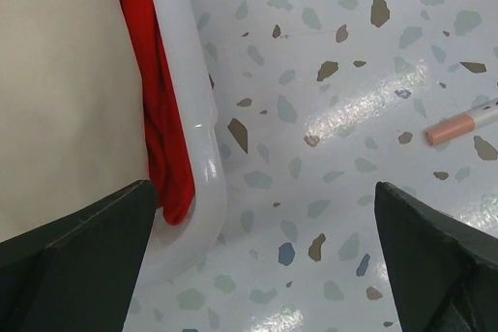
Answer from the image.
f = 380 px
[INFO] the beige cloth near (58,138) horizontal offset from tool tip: 3.3 inches to the left
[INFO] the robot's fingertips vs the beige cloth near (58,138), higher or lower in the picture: lower
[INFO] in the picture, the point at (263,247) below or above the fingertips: below
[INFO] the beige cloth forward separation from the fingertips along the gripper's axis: 0.7 inches
